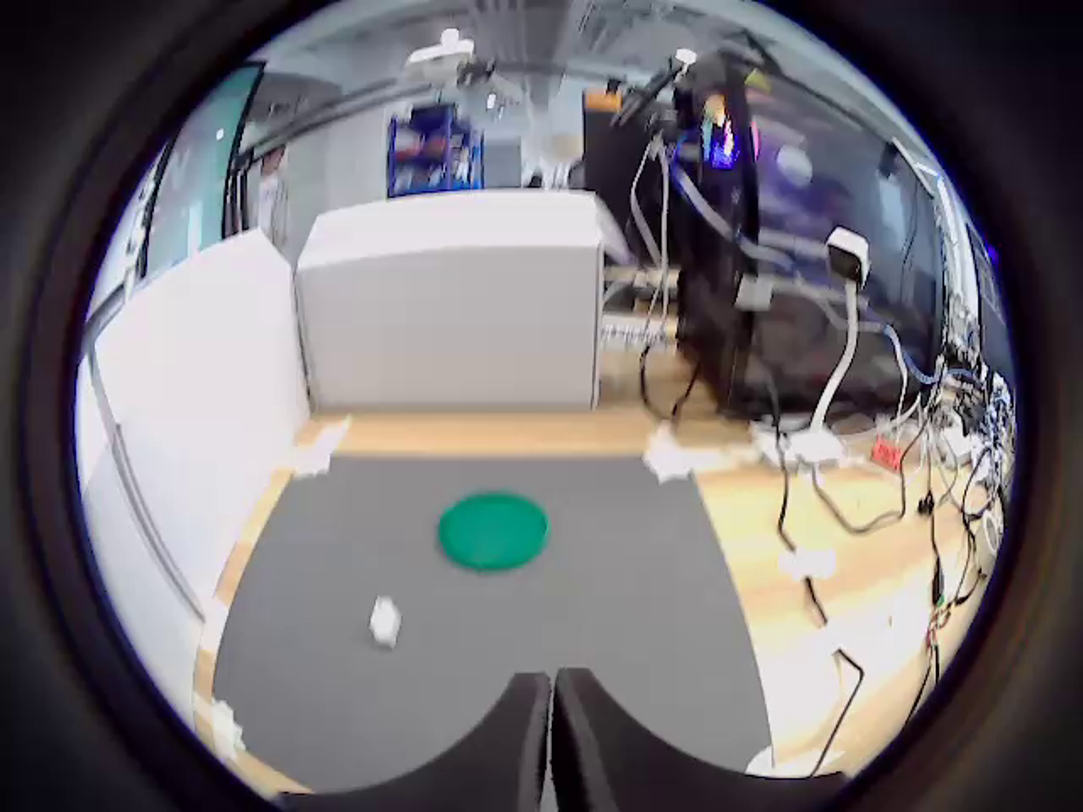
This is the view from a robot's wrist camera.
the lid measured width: 8.6 cm
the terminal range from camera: 25.8 cm
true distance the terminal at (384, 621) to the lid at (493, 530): 12.6 cm
